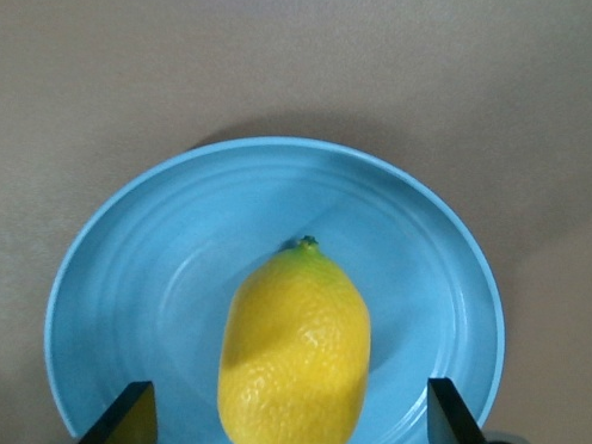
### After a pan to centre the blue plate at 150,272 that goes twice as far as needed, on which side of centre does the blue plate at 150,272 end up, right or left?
right

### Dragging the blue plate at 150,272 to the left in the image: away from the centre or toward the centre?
away from the centre

